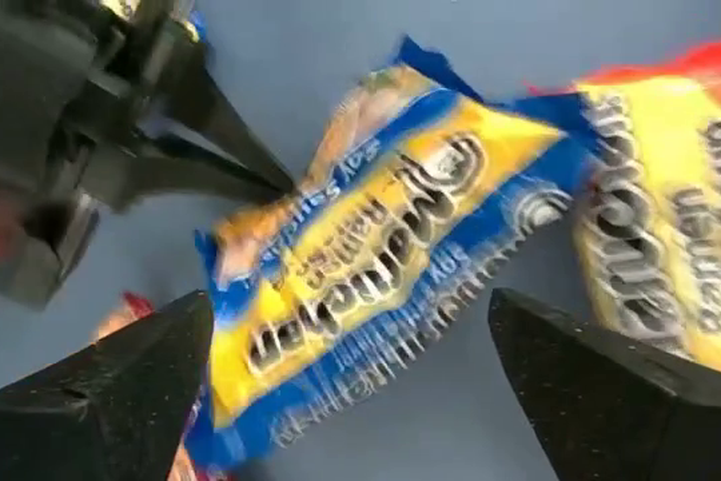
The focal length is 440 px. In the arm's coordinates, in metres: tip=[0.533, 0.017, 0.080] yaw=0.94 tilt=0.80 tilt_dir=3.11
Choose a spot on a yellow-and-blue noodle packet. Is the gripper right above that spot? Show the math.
Yellow-and-blue noodle packet: pixel (347, 267)
Spot straight below the gripper: (403, 319)
Error right in the image ≈ -0.018 m
Error up in the image ≈ 0.018 m
Image right, in the arm's axes = (cos(yaw), sin(yaw)) = (cos(0.94), sin(0.94)) = (0.590, 0.808)
Image up, in the arm's axes = (-sin(yaw), cos(yaw)) = (-0.808, 0.590)
Move = error right * image right + error up * image up = -0.018 * (0.590, 0.808) + 0.018 * (-0.808, 0.590) = (-0.025, -0.004) m
New position = tip + move = (0.533, 0.017) + (-0.025, -0.004) = (0.508, 0.013) m
Distance to move = sqrt((-0.025)^2 + (-0.004)^2) = 0.025 m
Lined up (within 0.02 m)? 0.025 >= 0.02, so no
